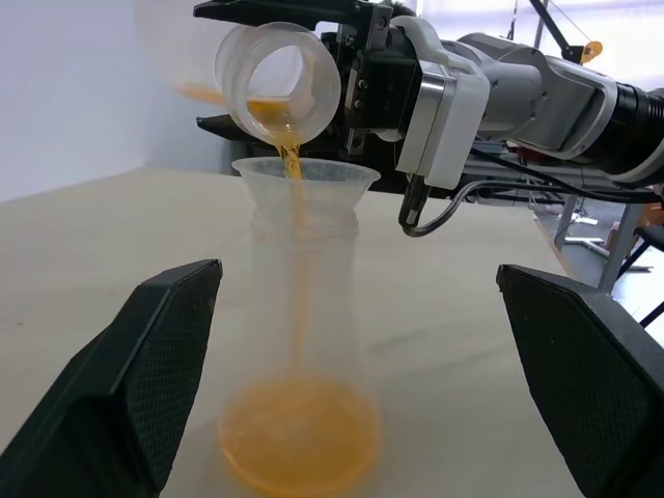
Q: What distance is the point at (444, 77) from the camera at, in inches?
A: 7 in
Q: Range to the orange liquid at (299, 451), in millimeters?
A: 217 mm
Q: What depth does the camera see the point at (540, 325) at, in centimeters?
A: 8 cm
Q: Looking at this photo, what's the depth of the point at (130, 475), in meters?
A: 0.06 m
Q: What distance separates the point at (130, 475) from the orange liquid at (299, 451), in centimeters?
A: 17 cm
